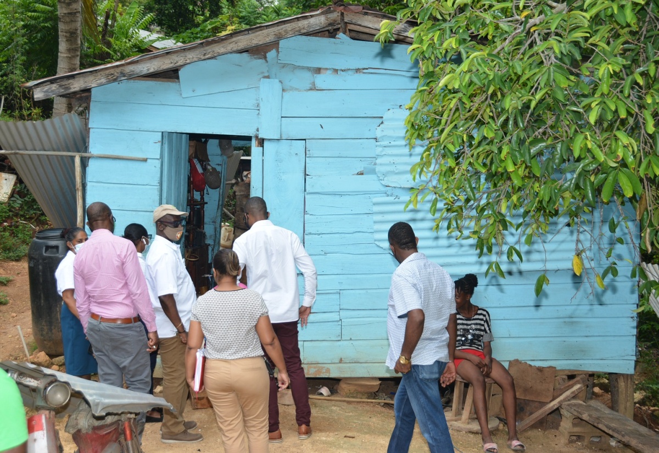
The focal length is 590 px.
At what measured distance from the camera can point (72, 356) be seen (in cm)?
523

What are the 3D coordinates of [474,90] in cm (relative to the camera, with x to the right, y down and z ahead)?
(91, -85, 369)

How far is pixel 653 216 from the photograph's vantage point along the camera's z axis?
3156mm

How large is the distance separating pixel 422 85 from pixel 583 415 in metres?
3.49

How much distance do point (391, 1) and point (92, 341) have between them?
9382mm

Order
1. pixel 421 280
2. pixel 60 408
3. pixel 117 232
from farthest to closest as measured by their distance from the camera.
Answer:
pixel 117 232 → pixel 421 280 → pixel 60 408

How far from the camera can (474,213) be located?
561 cm

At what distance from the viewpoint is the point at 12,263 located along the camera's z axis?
34.7ft

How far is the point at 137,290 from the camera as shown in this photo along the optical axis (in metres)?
4.15

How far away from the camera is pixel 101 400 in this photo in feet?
8.87

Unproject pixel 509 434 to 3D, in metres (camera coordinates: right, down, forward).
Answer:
(1.62, 1.87, 5.29)

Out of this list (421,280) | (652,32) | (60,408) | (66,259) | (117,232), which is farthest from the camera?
(117,232)

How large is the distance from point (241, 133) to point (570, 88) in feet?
10.5

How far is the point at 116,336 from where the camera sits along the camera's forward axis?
4152 millimetres

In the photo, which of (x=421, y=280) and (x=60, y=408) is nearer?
(x=60, y=408)

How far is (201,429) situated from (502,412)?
9.63 feet

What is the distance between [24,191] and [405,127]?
31.3 feet

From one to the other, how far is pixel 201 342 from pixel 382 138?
286 cm

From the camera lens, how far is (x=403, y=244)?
3838mm

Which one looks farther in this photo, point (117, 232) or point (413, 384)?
point (117, 232)

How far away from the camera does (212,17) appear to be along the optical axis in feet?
55.5

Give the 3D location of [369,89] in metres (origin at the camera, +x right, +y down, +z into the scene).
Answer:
(0.38, -1.31, 5.64)
